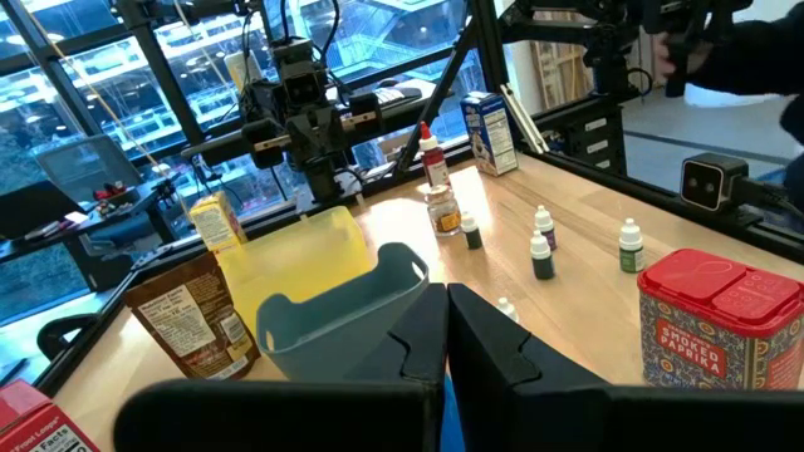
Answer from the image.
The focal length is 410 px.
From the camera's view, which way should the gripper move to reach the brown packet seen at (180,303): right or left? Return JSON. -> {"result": "left"}
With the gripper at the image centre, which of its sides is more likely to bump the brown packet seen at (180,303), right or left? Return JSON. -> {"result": "left"}
